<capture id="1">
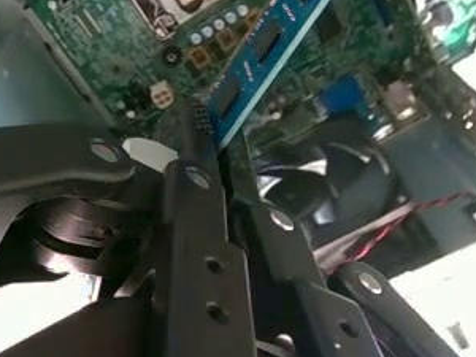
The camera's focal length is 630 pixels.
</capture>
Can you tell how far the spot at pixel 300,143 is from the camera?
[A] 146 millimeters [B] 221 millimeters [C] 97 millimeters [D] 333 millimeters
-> D
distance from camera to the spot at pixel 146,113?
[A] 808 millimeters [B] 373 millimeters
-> B
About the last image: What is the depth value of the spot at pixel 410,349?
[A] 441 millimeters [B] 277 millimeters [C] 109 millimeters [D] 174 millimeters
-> C
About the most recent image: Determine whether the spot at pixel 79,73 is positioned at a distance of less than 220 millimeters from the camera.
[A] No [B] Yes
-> A
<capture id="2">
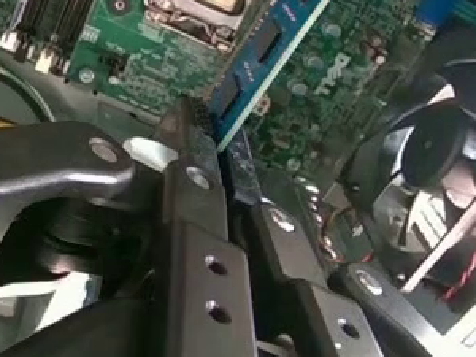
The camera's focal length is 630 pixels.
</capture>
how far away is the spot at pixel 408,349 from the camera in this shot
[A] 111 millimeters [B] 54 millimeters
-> A
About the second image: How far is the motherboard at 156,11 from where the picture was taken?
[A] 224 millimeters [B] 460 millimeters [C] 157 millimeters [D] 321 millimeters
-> D
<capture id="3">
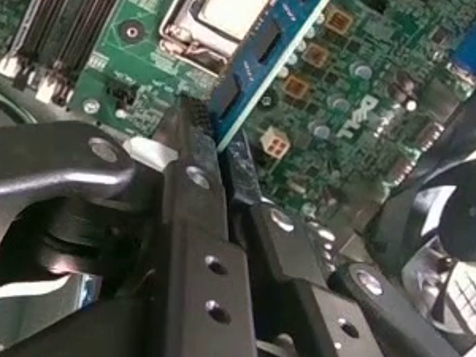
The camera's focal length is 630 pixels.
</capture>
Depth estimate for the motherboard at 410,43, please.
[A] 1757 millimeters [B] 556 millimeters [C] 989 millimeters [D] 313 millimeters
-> D
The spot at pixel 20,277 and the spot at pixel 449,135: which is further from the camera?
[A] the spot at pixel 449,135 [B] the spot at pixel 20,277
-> A
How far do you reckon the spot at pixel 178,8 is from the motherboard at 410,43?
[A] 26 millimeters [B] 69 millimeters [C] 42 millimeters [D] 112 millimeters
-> D
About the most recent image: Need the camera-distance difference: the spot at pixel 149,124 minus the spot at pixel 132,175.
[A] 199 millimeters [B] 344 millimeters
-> A
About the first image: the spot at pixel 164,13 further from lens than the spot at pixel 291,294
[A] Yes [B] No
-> A
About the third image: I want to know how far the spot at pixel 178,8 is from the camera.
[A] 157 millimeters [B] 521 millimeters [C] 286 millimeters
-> C
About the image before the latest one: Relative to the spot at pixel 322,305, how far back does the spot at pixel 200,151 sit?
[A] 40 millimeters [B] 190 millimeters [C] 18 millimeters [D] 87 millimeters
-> A
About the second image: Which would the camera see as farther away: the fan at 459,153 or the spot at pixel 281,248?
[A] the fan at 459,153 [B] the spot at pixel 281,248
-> A
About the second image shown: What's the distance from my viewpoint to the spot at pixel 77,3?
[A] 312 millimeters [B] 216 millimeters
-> A
